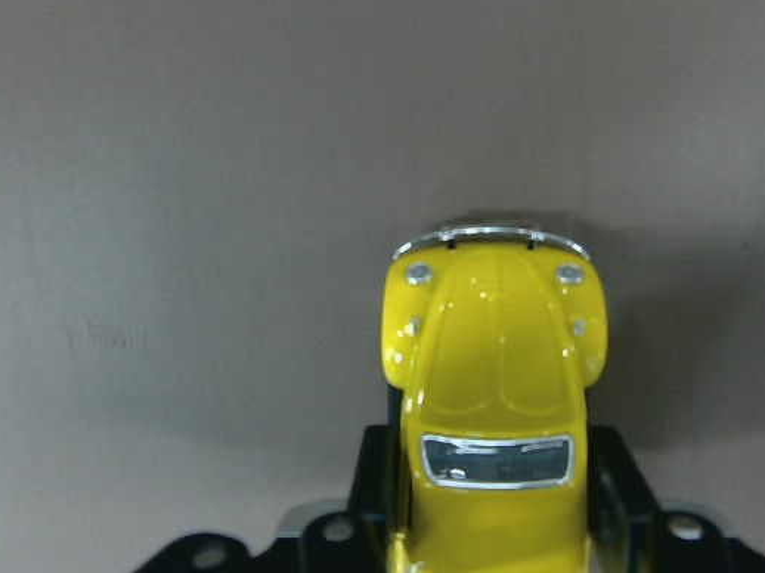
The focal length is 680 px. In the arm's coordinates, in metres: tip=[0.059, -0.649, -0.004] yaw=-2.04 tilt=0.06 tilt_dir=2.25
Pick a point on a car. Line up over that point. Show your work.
Car: at (494, 322)
Going straight down, the gripper lands at: (489, 466)
Gap right in the picture ≈ 0.001 m
Gap up in the picture ≈ 0.038 m
Picture right, in the arm's axes = (cos(yaw), sin(yaw)) = (cos(-2.04), sin(-2.04)) = (-0.452, -0.892)
Picture up, in the arm's axes = (-sin(yaw), cos(yaw)) = (0.892, -0.452)
Move = gap right * picture right + gap up * picture up = 0.001 * (-0.452, -0.892) + 0.038 * (0.892, -0.452) = (0.033, -0.018) m
New position = tip + move = (0.059, -0.649) + (0.033, -0.018) = (0.092, -0.667) m
Length of the move = sqrt(0.033^2 + (-0.018)^2) = 0.038 m
Lined up already (within 0.02 m)? 0.038 >= 0.02, so no
